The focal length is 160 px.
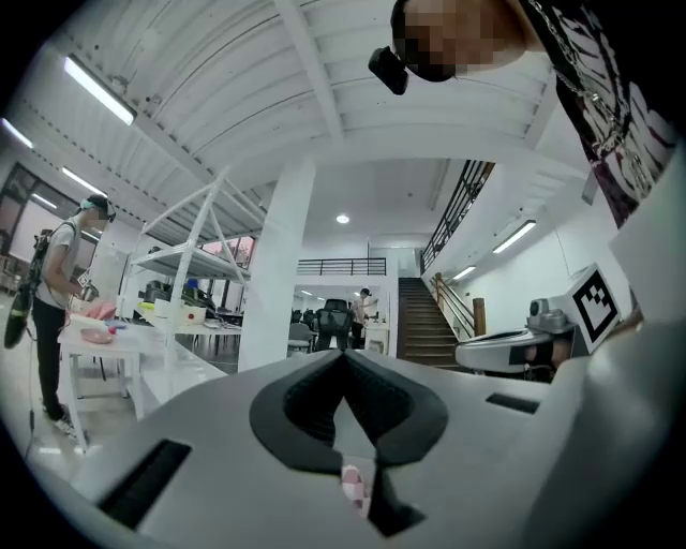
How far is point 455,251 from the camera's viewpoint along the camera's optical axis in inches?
125.63

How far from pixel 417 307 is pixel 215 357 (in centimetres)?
478.6

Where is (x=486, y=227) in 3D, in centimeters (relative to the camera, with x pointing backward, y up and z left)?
(-211.2, 73.8, -242.8)

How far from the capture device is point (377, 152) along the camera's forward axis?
4.123 feet

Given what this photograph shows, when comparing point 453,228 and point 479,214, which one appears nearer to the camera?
point 479,214

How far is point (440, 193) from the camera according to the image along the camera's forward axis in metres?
5.274

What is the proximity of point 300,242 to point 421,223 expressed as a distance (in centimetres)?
676.1

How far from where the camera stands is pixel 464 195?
2.578 meters

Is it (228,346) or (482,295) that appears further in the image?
(482,295)

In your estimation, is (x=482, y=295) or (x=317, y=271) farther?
(x=317, y=271)

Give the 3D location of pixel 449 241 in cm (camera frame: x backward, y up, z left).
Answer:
(-340.7, 72.3, -260.6)

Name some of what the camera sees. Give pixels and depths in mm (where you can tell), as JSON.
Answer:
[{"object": "staircase", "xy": [427, 332], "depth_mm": 3140}, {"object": "person", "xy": [54, 311]}]

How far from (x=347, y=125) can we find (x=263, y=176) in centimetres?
107.5

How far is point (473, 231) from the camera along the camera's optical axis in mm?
2357

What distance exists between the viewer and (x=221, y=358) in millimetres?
2270

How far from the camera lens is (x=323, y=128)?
1291 millimetres

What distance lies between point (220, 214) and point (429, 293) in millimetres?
5530

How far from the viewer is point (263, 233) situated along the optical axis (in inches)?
43.61
